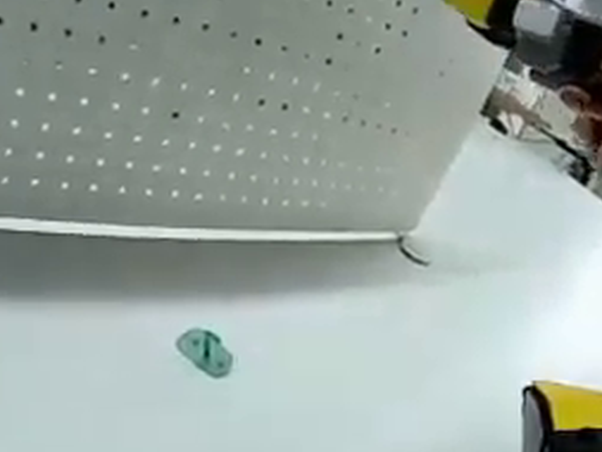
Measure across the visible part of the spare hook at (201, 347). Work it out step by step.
True span ≈ 4.5 cm
Opposite edges: (184, 333), (231, 370)
Apparent span = √((231 - 184)² + (370 - 333)²) = 60 px
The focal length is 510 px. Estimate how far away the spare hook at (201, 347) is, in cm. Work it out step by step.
Distance = focal length × true span / apparent span = 510 × 4.5 / 60 = 38.2 cm
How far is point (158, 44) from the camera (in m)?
0.376
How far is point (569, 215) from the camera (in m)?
1.171
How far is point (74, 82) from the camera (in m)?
0.363
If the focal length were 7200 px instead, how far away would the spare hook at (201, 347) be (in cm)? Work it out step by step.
Distance = focal length × true span / apparent span = 7200 × 4.5 / 60 = 540.0 cm
